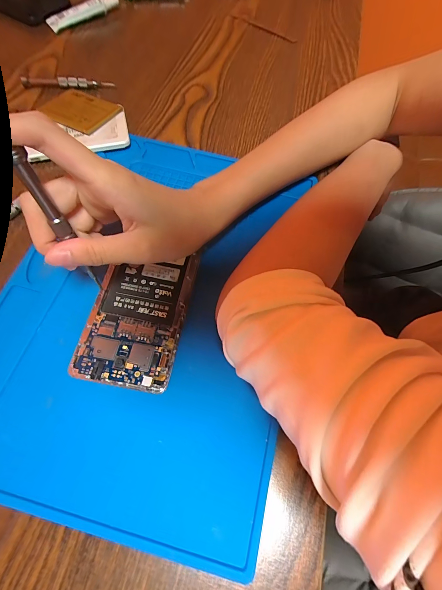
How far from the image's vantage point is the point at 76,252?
0.165 meters

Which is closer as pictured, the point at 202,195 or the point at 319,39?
the point at 202,195

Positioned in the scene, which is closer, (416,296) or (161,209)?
(161,209)

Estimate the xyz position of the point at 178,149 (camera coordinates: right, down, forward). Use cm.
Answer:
(-4.5, -15.5, 28.9)

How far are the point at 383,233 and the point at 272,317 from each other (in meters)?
0.527

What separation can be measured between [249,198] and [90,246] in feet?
0.421

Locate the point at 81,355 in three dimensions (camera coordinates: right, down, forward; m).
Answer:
(-0.098, 0.043, 0.191)

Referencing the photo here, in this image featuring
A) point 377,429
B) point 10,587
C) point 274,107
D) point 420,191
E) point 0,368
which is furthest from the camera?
point 420,191

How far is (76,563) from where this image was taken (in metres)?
0.153

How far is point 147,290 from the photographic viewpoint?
21.6 centimetres

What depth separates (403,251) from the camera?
21.61 inches

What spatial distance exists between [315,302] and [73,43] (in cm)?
48.6

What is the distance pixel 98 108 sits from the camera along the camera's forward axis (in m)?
0.294

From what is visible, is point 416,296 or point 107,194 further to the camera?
point 416,296

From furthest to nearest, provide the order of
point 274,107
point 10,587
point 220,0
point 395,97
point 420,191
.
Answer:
point 420,191, point 220,0, point 274,107, point 395,97, point 10,587

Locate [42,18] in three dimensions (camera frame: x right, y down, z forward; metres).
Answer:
(-0.252, -0.389, 0.382)

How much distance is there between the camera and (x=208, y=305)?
0.215 metres

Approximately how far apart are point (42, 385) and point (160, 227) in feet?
0.447

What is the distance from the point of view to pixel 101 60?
360 mm

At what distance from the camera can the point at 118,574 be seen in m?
0.152

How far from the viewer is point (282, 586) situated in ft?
0.505

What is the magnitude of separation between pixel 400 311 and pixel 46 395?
45.2cm
